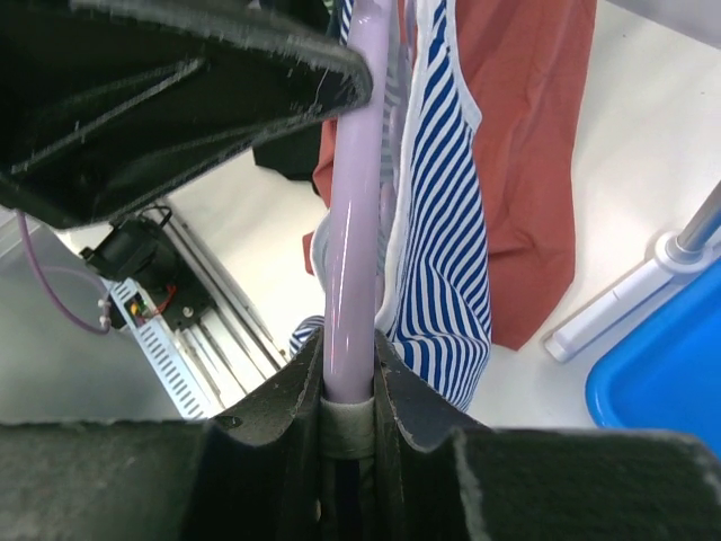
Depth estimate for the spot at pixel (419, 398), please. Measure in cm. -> 8.7cm
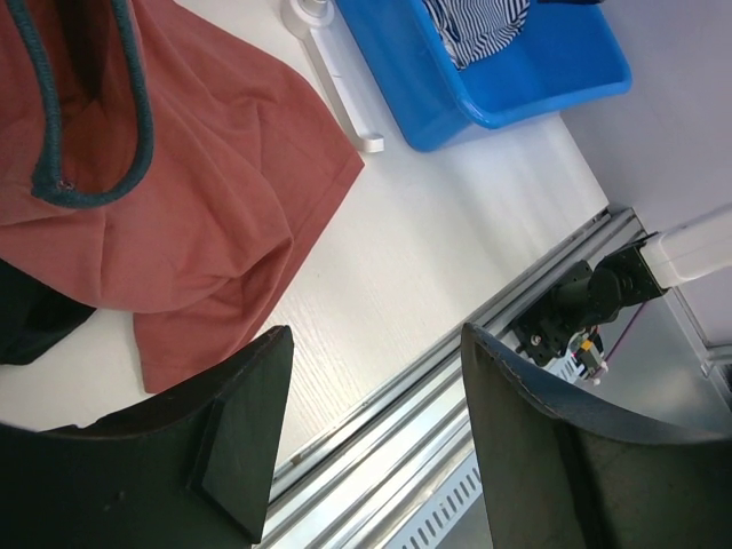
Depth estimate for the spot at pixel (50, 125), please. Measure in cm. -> 16.4cm
